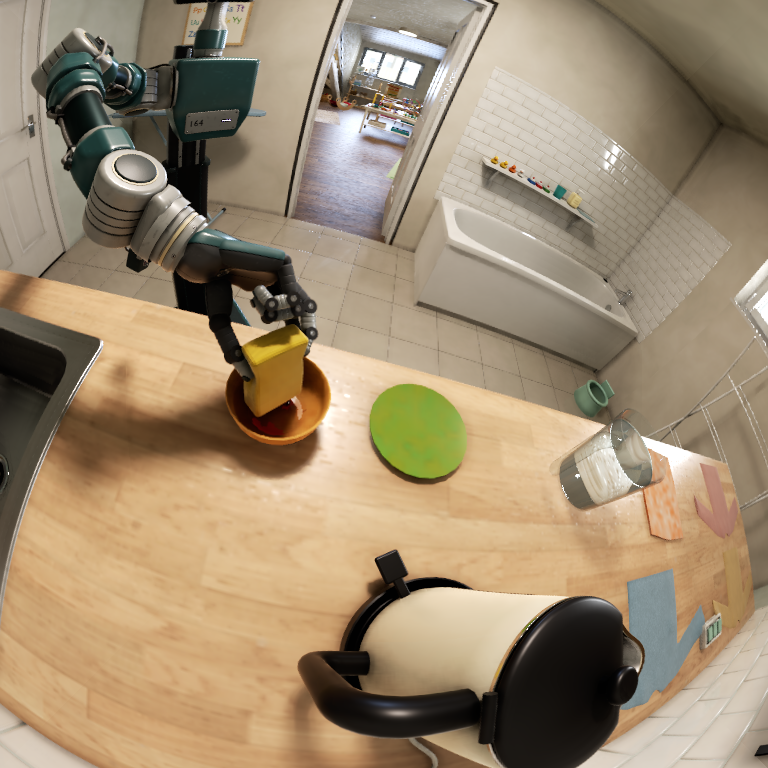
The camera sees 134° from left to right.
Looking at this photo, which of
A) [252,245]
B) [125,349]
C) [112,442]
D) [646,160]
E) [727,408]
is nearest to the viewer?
[252,245]

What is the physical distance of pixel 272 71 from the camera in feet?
4.46

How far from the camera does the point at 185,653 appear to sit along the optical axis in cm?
19.8

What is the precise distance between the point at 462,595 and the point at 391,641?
0.07 meters

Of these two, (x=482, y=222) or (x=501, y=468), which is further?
(x=482, y=222)

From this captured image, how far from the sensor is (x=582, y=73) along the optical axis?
1.15 metres

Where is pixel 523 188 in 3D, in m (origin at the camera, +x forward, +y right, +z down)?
(1.942, 1.010, -1.415)

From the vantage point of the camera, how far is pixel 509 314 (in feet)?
6.68

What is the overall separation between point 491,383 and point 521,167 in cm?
154.8

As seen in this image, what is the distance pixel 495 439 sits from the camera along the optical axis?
1.526 feet

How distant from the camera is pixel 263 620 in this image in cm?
24.7

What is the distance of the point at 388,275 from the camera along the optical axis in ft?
7.23

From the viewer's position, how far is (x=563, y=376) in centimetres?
221.0

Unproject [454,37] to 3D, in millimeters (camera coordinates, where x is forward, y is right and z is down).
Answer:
(1527, 563, -2768)

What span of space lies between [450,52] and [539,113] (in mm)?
824

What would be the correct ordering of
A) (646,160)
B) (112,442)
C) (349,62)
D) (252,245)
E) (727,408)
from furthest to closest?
(349,62) → (646,160) → (727,408) → (112,442) → (252,245)

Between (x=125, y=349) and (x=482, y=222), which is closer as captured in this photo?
(x=125, y=349)

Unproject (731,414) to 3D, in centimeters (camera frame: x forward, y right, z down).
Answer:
(112.9, 201.0, 17.6)

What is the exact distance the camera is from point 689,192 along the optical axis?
1.44 meters

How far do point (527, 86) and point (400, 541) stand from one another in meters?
2.46

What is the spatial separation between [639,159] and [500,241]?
4.520 feet

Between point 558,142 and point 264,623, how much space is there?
2.67 metres
